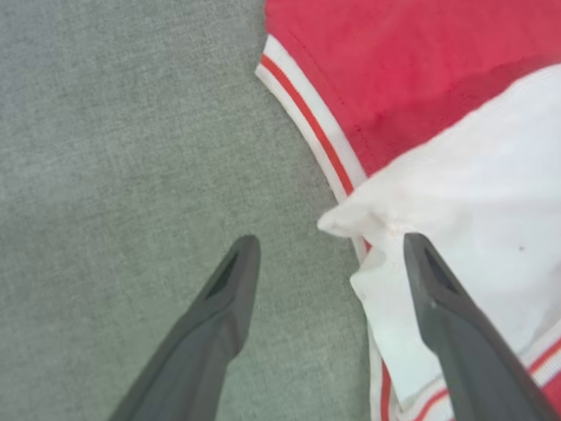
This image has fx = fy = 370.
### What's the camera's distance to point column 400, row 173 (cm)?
13.8 centimeters from the camera.

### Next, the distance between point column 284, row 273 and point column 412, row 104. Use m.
Around 0.093 meters, point to point.

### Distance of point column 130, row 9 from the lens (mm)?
168 millimeters from the camera.

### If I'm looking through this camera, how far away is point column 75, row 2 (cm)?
Point column 75, row 2 sits about 17.0 centimeters away.

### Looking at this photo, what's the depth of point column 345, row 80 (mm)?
About 155 millimeters.

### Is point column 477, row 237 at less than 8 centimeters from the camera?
no

